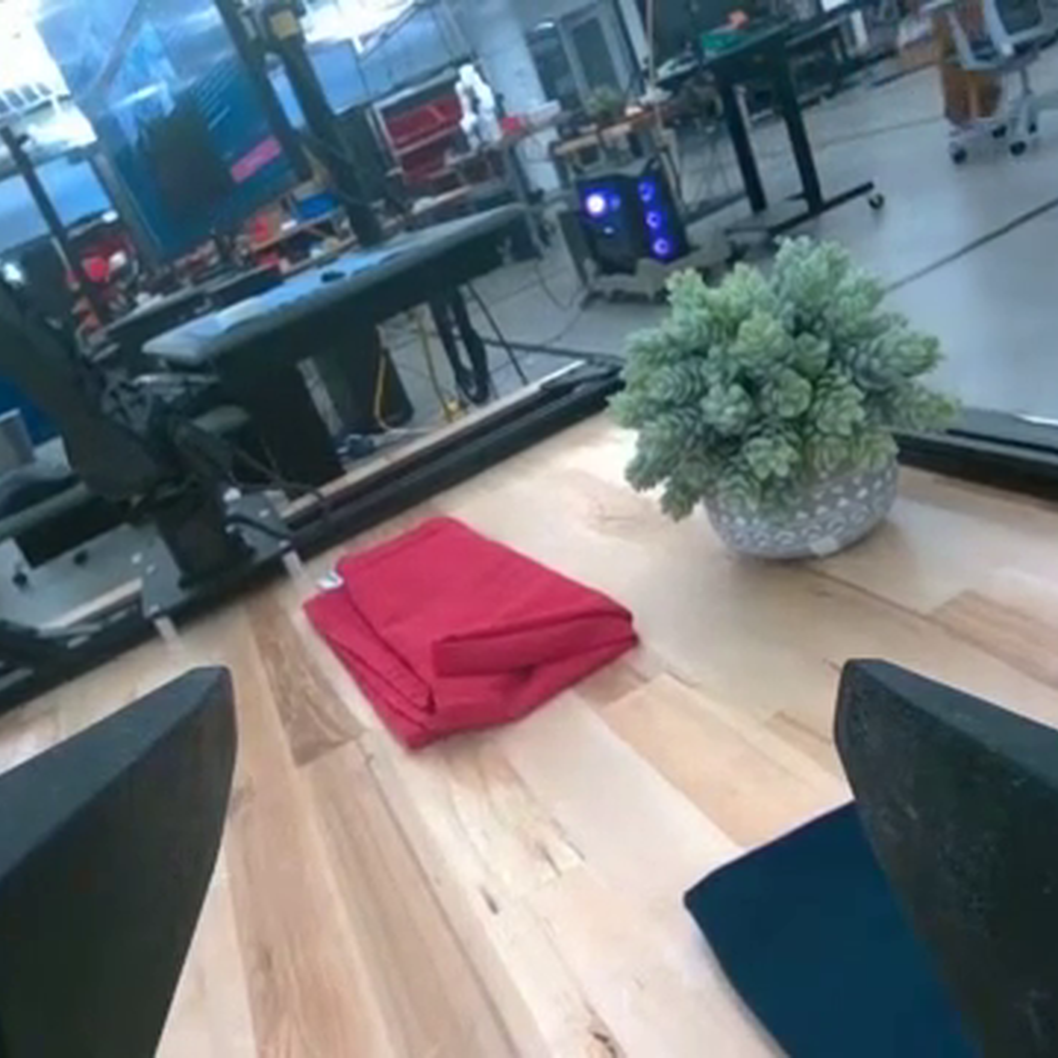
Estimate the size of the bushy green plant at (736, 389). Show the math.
Physical span ≈ 13.7 cm
Edges: (622, 424), (926, 332)
Span in the image = √((926 − 622)² + (424 − 332)²) = 318 px
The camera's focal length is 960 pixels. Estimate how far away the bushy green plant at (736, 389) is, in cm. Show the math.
Depth = focal length × physical span ÷ span in the image = 960 × 13.7 ÷ 318 = 41.4 cm
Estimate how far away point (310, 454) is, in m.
1.21
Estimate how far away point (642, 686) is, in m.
0.43
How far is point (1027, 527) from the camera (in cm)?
42.3
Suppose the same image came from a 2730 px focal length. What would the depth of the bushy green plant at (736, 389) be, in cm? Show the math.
Depth = focal length × physical span ÷ span in the image = 2730 × 13.7 ÷ 318 = 117.6 cm
